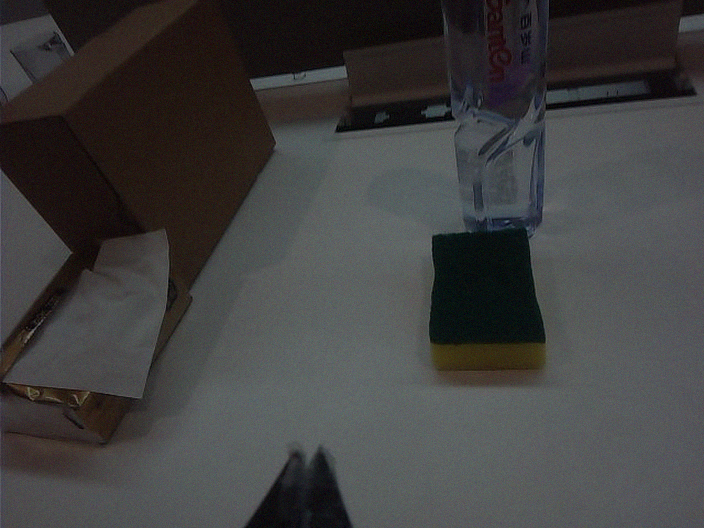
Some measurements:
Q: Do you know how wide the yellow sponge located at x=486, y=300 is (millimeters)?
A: Roughly 67 mm
